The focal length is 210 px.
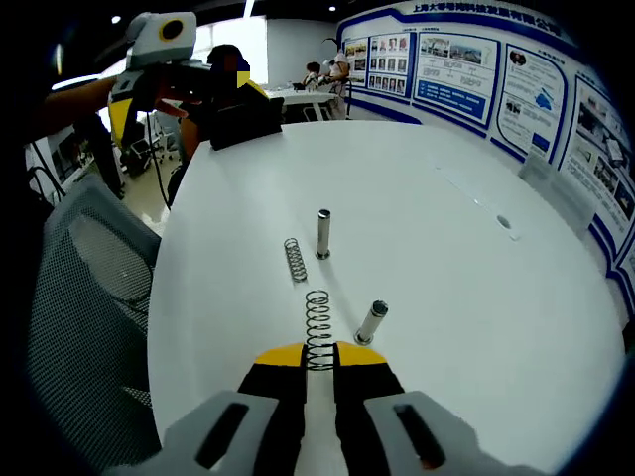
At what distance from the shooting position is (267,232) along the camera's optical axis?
0.860 feet

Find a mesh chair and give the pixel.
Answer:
(90, 298)

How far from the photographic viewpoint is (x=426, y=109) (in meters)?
2.01

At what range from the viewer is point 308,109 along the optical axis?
2.01 m

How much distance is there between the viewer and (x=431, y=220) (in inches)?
11.41

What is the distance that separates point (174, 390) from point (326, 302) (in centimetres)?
17.3

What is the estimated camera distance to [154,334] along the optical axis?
0.501 ft

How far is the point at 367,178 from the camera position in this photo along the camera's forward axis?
1.223 feet

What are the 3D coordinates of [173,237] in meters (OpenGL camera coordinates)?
(-0.219, 0.012, -0.254)

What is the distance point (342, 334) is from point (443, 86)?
277.3 cm

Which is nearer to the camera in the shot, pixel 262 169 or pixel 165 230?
pixel 165 230

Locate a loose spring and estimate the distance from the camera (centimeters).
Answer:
[295, 260], 22.4 centimeters

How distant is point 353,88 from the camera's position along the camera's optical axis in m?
3.24

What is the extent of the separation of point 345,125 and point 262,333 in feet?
2.42

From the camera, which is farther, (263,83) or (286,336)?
(263,83)

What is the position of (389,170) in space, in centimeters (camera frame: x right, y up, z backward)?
(14.4, 15.9, -40.5)

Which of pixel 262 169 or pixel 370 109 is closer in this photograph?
pixel 262 169

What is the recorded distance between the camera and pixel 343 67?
1.72 meters

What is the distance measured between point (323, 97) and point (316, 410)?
2343 mm
